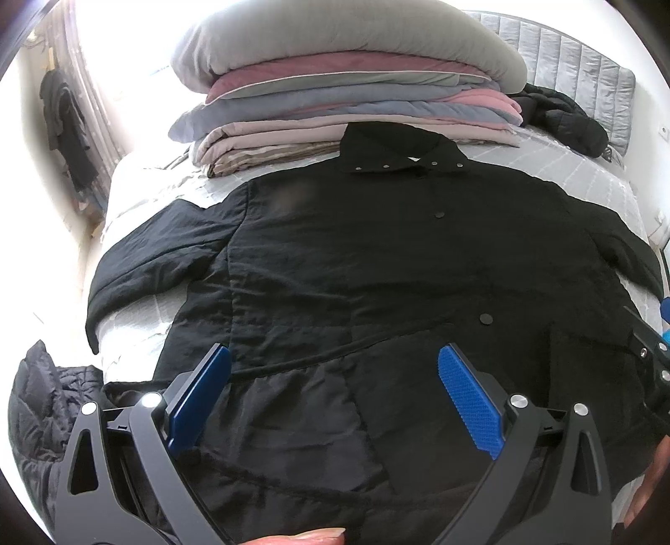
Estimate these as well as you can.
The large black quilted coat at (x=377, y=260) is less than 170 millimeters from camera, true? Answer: No.
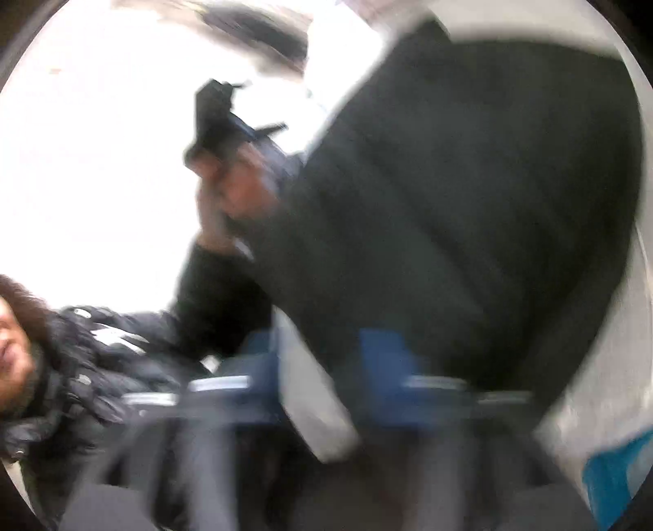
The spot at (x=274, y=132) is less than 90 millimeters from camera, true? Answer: No.
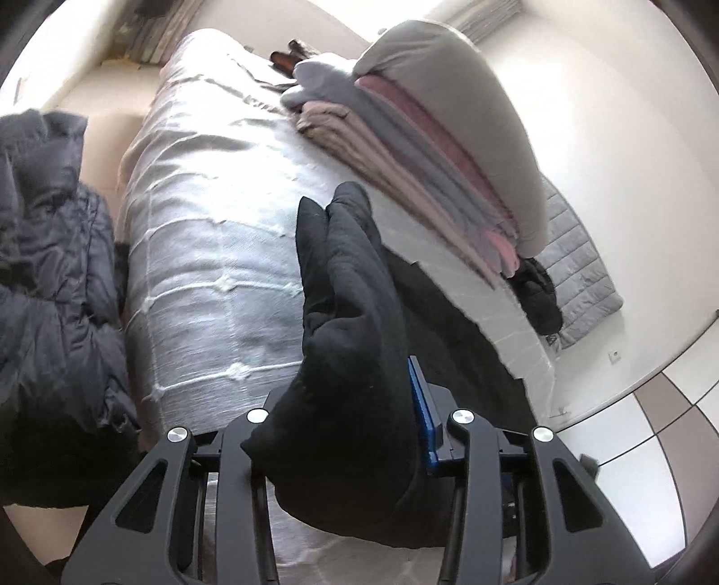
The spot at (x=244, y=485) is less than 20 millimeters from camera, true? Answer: No.
